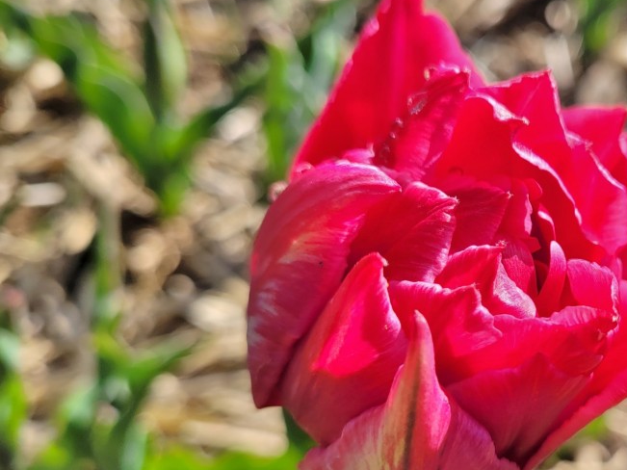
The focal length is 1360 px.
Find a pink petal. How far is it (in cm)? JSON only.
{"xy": [303, 261], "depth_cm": 21.5}
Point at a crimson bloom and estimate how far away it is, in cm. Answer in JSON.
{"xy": [457, 269], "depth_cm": 21.4}
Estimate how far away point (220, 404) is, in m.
0.34
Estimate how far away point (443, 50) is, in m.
0.24
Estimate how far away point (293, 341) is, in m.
0.22
